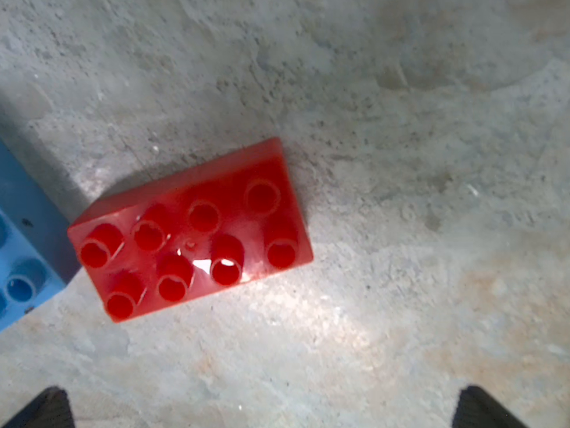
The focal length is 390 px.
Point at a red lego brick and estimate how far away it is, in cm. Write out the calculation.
Location: (204, 231)
Edges: (85, 269), (296, 198)
Size in pixels = √((296 - 85)² + (269 - 198)²) = 223 px
Actual size ≈ 6.3 cm
Distance from the camera = focal length · actual size / size in pixels = 390 · 6.3 / 223 = 11.0 cm
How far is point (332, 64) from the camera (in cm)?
11.6
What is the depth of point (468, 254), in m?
0.133
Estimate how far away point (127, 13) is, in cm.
11.2
